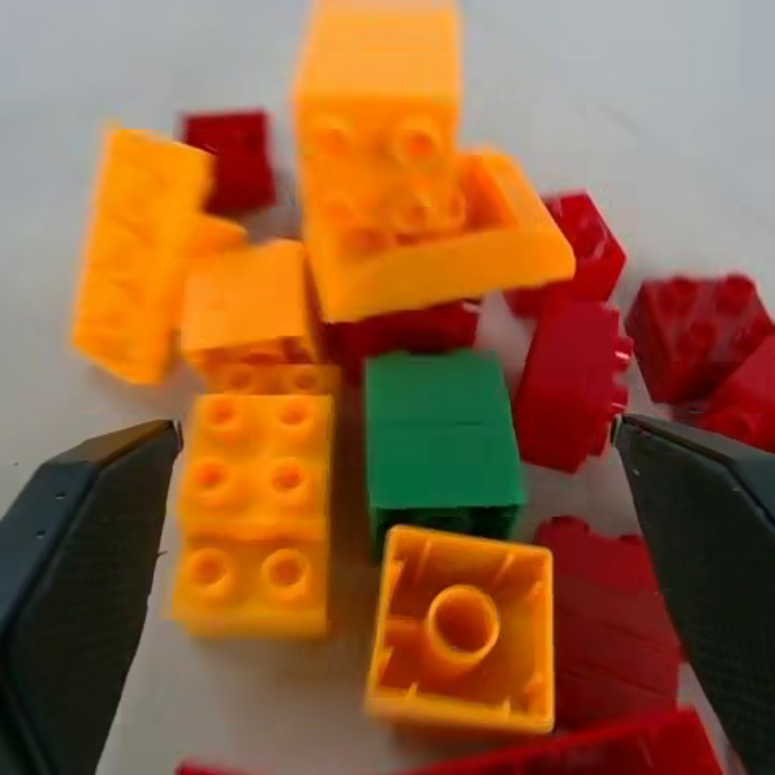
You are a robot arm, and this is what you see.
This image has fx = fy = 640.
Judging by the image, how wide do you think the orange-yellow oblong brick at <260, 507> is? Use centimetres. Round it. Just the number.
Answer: 3
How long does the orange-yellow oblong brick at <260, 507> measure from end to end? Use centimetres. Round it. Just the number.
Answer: 5
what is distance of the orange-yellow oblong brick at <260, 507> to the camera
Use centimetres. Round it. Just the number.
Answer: 12
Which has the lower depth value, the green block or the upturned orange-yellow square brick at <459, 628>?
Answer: upturned orange-yellow square brick
